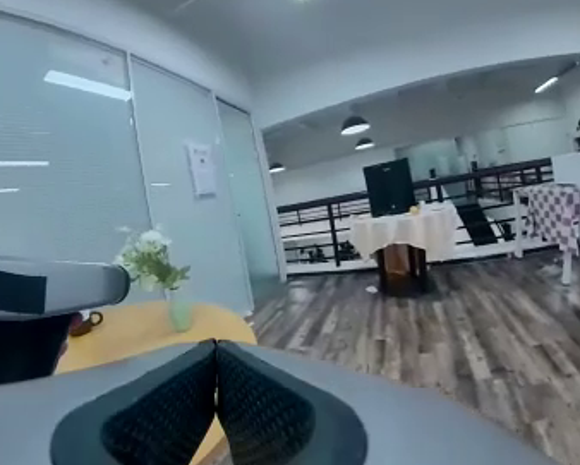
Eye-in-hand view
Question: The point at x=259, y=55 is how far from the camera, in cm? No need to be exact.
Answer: Close to 327 cm.

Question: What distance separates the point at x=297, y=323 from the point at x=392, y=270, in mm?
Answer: Looks like 1266 mm.

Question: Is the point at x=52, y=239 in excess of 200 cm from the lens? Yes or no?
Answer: no

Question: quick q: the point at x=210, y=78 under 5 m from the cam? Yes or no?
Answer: yes

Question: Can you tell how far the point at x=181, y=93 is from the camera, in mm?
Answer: It's about 1942 mm away.

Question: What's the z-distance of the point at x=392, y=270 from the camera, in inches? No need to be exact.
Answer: The camera is 113 in from the point at x=392, y=270.

